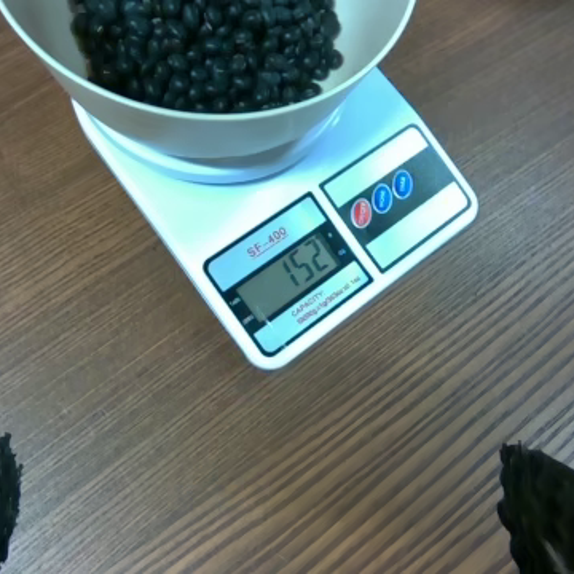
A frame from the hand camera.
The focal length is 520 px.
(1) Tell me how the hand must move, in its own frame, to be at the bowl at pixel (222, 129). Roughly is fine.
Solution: left: 16mm; up: 43mm; forward: 112mm
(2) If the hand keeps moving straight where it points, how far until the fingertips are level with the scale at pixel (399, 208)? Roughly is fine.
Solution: 189mm
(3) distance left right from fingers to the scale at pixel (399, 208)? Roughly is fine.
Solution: right: 66mm
